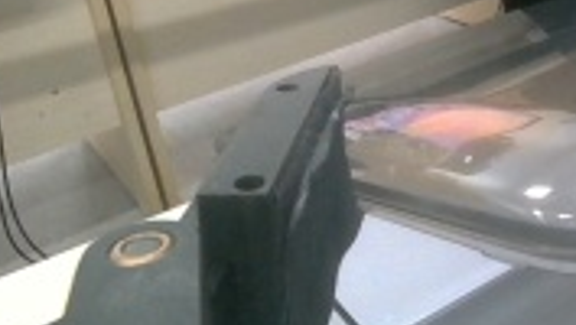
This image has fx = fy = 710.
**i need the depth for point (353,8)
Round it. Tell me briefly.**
Point (353,8) appears at a camera distance of 160 centimeters.

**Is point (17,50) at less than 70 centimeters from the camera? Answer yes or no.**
No.

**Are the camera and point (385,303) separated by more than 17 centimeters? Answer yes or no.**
Yes.

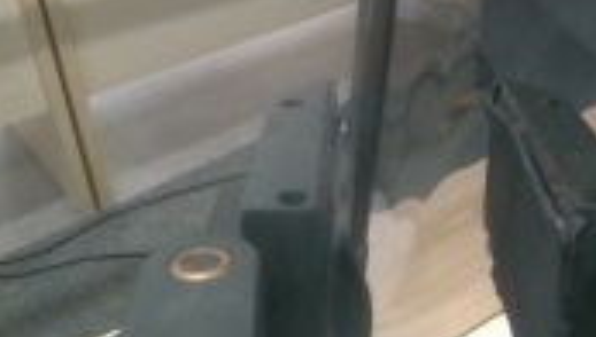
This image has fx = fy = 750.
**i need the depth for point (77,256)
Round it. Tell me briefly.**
Point (77,256) appears at a camera distance of 138 centimeters.

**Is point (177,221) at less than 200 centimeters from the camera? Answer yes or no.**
Yes.

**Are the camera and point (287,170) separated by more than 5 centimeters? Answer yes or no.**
Yes.

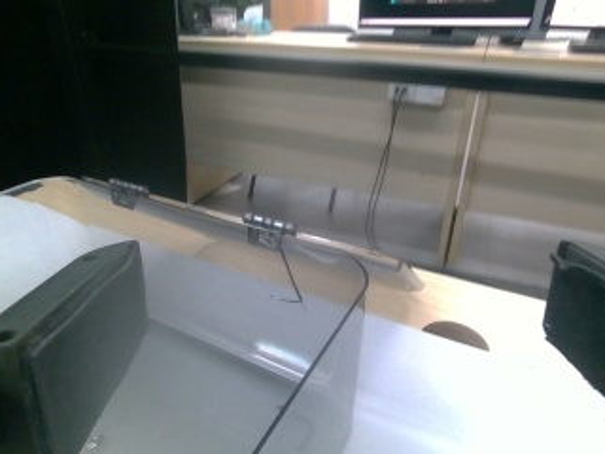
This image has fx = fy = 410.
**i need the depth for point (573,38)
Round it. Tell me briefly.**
Point (573,38) appears at a camera distance of 129 centimeters.

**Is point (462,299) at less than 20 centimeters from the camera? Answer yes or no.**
No.

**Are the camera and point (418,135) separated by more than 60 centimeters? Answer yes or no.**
Yes.

